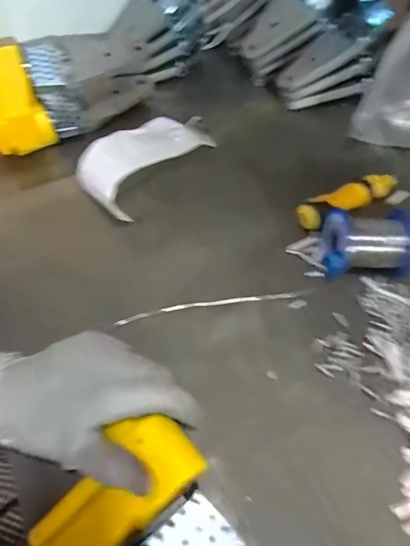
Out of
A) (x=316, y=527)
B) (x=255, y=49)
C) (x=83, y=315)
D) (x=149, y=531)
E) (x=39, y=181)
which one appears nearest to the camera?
(x=149, y=531)

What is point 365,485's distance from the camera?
322 mm

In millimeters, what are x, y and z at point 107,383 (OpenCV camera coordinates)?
(-66, 74, 284)

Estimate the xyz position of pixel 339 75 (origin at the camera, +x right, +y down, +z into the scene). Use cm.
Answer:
(16.4, -24.0, 50.0)

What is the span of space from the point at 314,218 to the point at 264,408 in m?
0.191

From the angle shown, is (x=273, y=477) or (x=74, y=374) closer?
(x=74, y=374)

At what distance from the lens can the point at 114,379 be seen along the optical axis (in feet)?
0.940

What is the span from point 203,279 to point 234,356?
9.3 cm

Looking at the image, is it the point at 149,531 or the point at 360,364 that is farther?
the point at 360,364

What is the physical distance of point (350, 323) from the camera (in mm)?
382

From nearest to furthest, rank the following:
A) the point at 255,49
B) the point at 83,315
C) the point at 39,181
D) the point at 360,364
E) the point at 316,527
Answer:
1. the point at 316,527
2. the point at 360,364
3. the point at 83,315
4. the point at 39,181
5. the point at 255,49

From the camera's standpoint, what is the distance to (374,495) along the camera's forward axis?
0.318 m

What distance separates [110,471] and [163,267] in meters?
0.191

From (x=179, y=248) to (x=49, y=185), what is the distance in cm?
16.5

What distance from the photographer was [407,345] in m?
0.372

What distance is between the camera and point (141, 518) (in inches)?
10.57

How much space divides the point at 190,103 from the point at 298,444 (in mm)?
445

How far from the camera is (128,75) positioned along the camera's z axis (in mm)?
508

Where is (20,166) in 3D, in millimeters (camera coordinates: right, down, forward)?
(-212, -122, 464)

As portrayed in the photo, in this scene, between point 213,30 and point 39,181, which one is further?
point 213,30

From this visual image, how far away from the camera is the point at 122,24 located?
482mm

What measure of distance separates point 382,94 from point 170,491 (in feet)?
1.453

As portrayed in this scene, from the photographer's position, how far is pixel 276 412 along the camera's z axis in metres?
0.349
